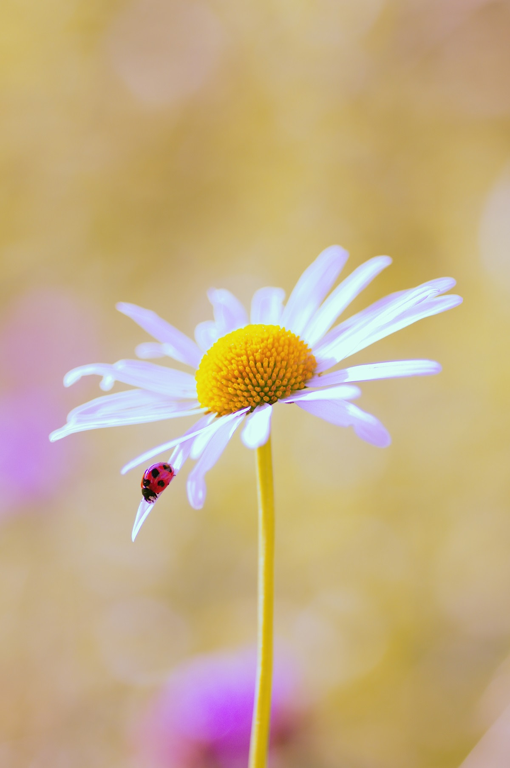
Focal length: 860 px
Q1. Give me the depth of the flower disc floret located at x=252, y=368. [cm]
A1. 10.3 centimeters

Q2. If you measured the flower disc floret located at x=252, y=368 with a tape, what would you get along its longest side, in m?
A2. 0.014 meters

